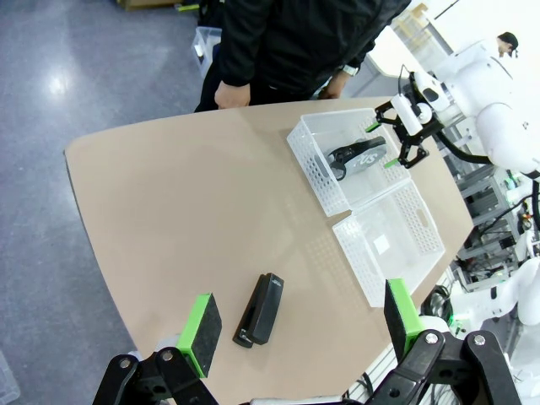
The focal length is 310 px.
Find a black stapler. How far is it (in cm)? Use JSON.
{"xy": [256, 325], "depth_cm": 40.6}
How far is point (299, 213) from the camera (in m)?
0.592
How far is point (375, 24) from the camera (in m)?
0.597
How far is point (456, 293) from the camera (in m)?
1.006
